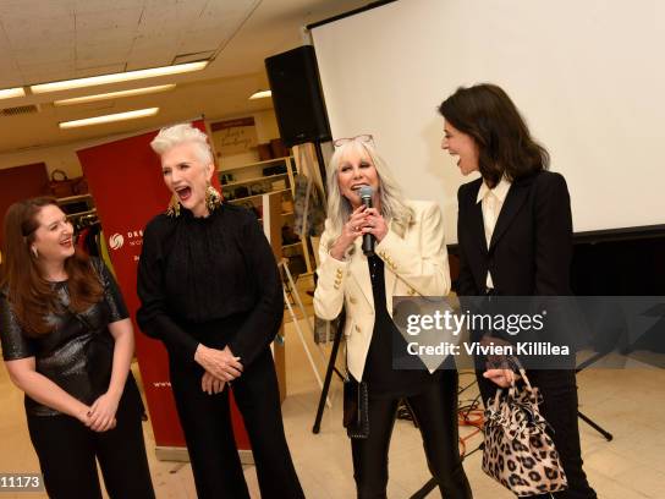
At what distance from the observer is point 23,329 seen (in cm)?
210

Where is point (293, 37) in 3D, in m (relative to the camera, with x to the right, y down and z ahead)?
(-0.32, -1.77, 4.98)

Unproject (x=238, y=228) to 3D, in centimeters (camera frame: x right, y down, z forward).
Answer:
(-36, -8, 228)

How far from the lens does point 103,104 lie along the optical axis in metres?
7.22

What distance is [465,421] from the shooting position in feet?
11.8

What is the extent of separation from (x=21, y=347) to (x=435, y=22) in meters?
2.84

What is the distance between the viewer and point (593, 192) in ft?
10.9

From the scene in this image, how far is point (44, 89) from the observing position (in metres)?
5.18

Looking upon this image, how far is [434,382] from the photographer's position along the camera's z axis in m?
1.99

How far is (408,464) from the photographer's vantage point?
3.23 metres

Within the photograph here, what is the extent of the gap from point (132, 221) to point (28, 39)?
1.27 m

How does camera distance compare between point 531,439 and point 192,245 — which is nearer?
point 531,439

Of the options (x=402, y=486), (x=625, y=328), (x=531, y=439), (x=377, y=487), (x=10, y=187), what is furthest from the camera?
(x=10, y=187)

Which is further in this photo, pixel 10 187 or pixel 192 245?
pixel 10 187

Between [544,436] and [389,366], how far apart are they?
0.51 meters

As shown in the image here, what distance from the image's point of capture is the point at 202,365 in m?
2.17

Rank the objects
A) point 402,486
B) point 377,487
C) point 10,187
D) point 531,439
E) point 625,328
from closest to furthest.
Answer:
point 531,439, point 377,487, point 402,486, point 625,328, point 10,187

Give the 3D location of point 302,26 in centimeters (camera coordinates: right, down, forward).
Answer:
(-22, -160, 429)

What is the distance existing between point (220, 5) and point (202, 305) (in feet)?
7.39

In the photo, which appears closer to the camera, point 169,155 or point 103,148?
point 169,155

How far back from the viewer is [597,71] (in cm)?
311

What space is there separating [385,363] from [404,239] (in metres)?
0.41

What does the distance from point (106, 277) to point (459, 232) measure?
4.50 ft
